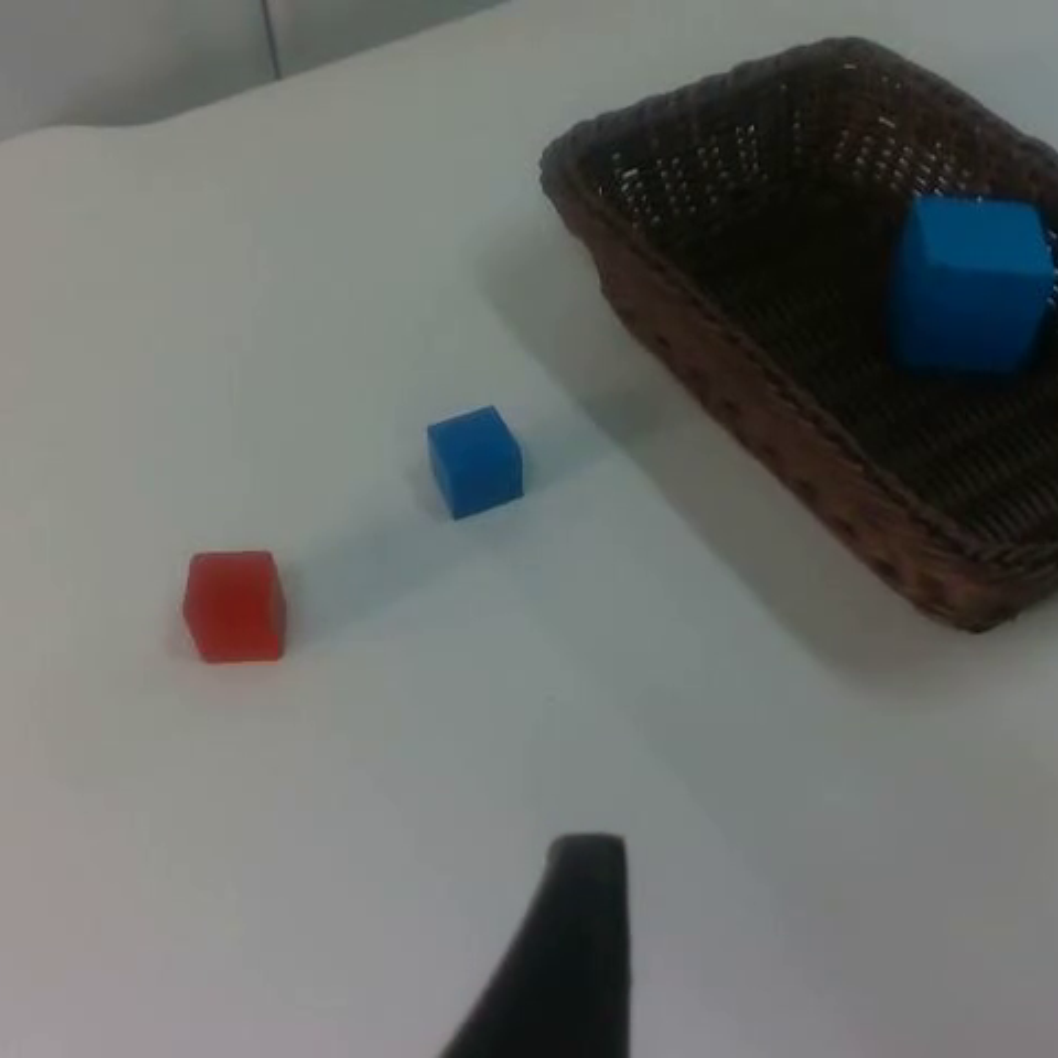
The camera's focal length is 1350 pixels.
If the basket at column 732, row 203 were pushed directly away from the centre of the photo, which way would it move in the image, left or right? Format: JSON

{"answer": "right"}

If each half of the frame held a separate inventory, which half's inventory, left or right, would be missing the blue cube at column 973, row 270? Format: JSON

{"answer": "left"}

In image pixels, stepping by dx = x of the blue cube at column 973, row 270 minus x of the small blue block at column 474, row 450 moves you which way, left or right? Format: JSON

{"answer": "right"}

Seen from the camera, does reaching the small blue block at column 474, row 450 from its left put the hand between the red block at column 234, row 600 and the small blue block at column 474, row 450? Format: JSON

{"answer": "yes"}

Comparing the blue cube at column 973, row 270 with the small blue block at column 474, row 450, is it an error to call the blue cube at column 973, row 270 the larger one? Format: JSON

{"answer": "no"}

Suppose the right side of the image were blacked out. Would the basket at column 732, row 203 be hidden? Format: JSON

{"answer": "yes"}

